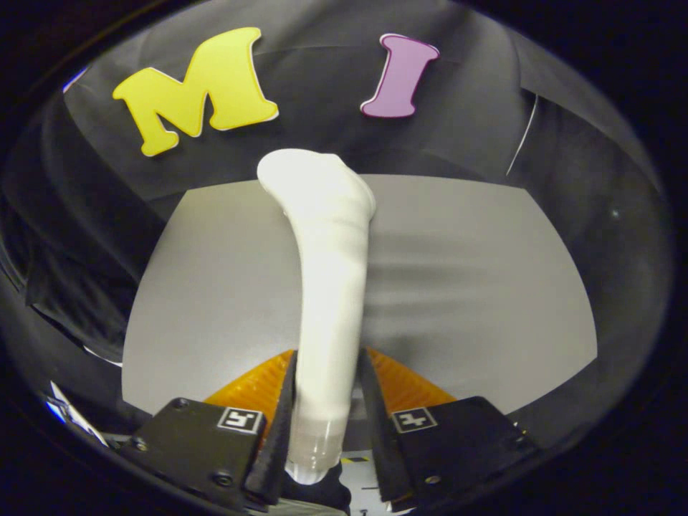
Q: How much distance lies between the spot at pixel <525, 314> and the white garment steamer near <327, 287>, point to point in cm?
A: 19.5 centimetres
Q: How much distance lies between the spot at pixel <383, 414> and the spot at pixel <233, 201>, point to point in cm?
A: 26.8 centimetres
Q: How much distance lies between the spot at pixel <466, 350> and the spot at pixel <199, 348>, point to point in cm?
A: 21.3 centimetres
